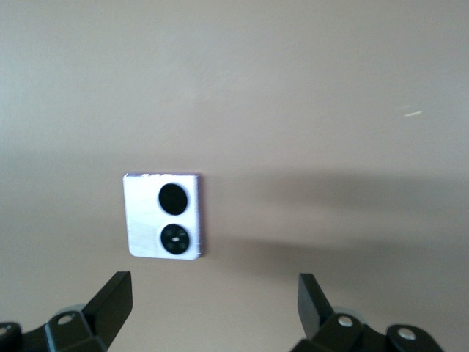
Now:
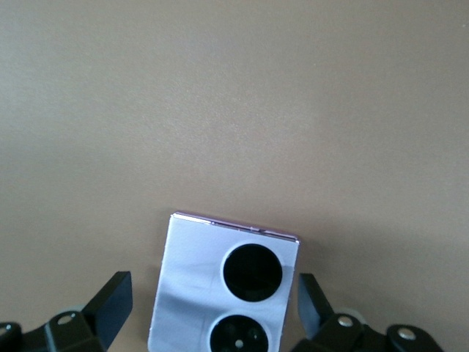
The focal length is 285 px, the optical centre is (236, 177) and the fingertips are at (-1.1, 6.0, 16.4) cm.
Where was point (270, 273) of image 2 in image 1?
[183, 196]
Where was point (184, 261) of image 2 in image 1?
[136, 200]
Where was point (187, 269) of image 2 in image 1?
[139, 204]
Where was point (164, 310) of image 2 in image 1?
[133, 229]
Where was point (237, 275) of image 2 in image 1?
[166, 201]
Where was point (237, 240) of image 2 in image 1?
[161, 182]
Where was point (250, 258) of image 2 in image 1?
[171, 191]
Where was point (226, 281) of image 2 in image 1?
[161, 206]
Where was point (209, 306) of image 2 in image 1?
[155, 222]
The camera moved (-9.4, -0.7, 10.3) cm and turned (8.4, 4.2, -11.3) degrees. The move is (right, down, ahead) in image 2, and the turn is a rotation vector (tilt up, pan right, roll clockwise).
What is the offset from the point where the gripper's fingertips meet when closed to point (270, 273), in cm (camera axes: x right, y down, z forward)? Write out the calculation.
In image 1: (183, 196)
Lens distortion: small
Corrected for the turn = (183, 196) rotated by (-8.4, -4.2, 11.3) degrees = (153, 226)
Disparity in x = 153 - 270 = -117 px
Pixels from centre = 153 - 236 = -83 px
Depth = (focal length * move right - pixels from centre * move ahead) / disparity = (285 * (-9.4) - (-83) * 10.3) / (-117) = (-2679 - (-854.9)) / (-117) = -1824.1 / (-117) = 15.6 cm
Right of the camera = (x - centre x) * depth / focal length = (270 - 236) * 15.6 / 285 = 1.9 cm
Down from the camera = (y - centre y) * depth / focal length = (273 - 177) * 15.6 / 285 = 5.3 cm
From the fingertips = (right, down, depth) - fingertips = (1.9, 5.3, 15.6) - (-1.1, 6.0, 16.4) = (3.0, -0.7, -0.8) cm
Would closing now pinch that exact spot? maybe
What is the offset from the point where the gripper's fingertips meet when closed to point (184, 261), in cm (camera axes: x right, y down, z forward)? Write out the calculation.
In image 1: (136, 200)
Lens distortion: small
Corrected for the turn = (136, 200) rotated by (-8.4, -4.2, 11.3) degrees = (103, 221)
Disparity in x = 103 - 184 = -81 px
Pixels from centre = 103 - 236 = -133 px
Depth = (focal length * move right - pixels from centre * move ahead) / disparity = (285 * (-9.4) - (-133) * 10.3) / (-81) = (-2679 - (-1369.9)) / (-81) = -1309.1 / (-81) = 16.2 cm
Right of the camera = (x - centre x) * depth / focal length = (184 - 236) * 16.2 / 285 = -3.0 cm
Down from the camera = (y - centre y) * depth / focal length = (261 - 177) * 16.2 / 285 = 4.8 cm
From the fingertips = (right, down, depth) - fingertips = (-3.0, 4.8, 16.2) - (-1.1, 6.0, 16.4) = (-1.9, -1.2, -0.2) cm
Would closing now pinch that exact spot? maybe
